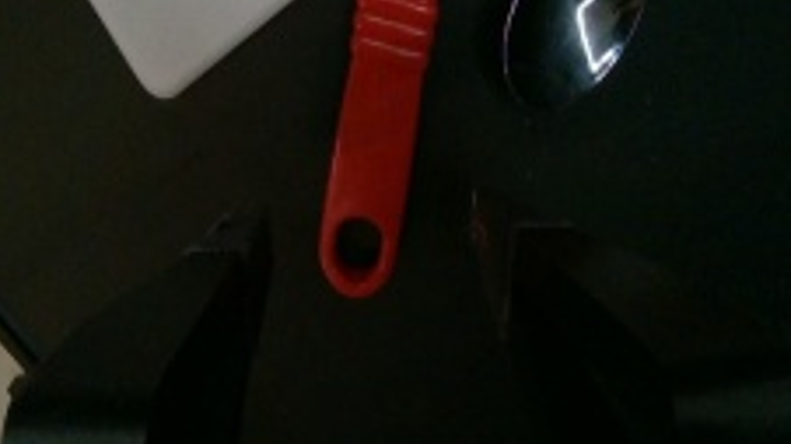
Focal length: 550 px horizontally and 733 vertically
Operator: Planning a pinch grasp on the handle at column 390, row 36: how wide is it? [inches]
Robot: 0.8
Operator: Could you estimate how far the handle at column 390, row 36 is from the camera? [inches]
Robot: 5.6
